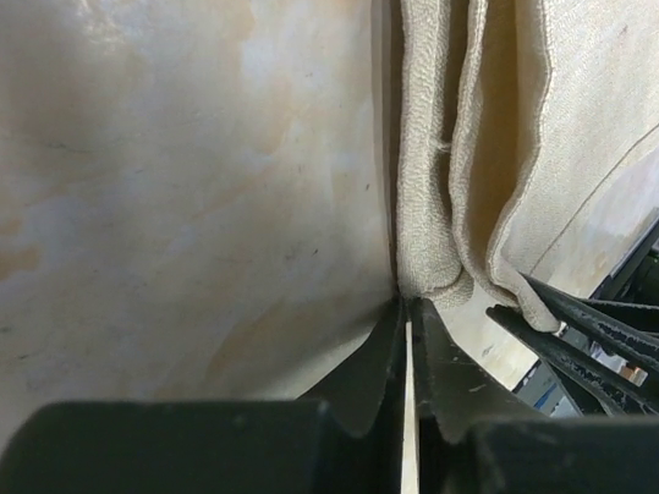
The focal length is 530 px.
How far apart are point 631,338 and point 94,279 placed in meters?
0.136

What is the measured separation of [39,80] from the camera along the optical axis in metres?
0.064

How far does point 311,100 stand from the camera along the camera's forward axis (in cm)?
9.3

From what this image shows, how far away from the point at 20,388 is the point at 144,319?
0.71 inches

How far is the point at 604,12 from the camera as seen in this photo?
0.534 feet

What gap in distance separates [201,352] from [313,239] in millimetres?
30

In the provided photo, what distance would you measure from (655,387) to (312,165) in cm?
11.5

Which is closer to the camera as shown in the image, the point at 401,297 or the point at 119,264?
the point at 119,264

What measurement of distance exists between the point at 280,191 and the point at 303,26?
0.093 ft

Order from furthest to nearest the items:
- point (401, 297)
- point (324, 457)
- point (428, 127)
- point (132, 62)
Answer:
1. point (401, 297)
2. point (428, 127)
3. point (132, 62)
4. point (324, 457)

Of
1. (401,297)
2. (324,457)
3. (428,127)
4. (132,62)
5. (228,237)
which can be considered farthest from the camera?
(401,297)

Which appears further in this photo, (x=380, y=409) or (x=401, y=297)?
(x=401, y=297)

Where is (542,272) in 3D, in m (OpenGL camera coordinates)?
(0.107, -0.013, -0.253)

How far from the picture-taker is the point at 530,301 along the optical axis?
6.04 inches

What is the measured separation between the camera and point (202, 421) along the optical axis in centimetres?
3.5

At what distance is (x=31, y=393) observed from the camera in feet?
0.264

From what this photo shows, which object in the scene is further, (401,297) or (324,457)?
(401,297)

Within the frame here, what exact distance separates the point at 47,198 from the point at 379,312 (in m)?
0.092

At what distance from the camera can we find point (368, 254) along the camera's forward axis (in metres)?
0.128

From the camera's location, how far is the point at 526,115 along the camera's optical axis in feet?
0.467

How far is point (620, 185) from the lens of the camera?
0.303 meters

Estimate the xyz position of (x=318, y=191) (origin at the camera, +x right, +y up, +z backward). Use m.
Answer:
(-0.002, 0.011, -0.105)

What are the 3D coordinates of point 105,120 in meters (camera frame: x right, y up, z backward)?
(-0.028, 0.016, -0.071)
